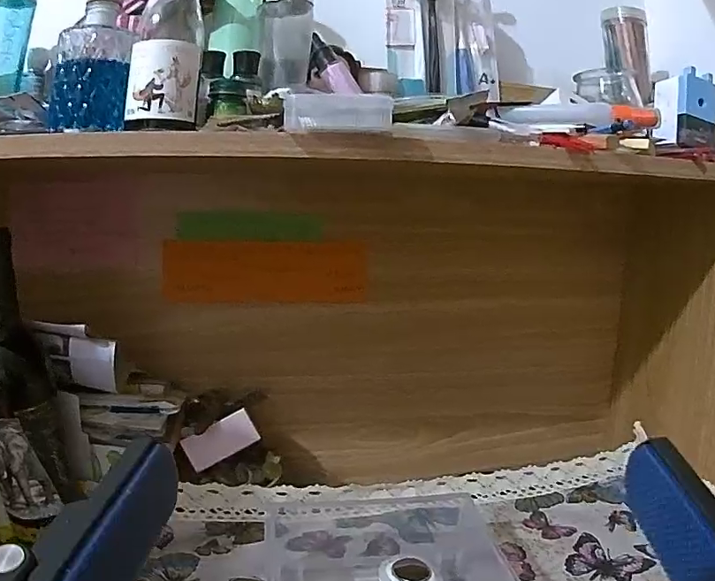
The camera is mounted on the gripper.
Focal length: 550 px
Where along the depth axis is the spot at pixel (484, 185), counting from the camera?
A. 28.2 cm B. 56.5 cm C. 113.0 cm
B
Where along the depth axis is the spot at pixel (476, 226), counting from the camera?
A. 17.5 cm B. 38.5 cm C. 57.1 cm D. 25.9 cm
C
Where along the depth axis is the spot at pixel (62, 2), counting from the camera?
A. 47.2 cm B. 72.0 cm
A
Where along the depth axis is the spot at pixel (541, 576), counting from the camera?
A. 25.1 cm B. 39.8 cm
B
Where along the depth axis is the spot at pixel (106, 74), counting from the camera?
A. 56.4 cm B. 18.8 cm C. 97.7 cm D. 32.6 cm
D
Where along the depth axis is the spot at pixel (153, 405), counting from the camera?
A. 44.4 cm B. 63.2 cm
A
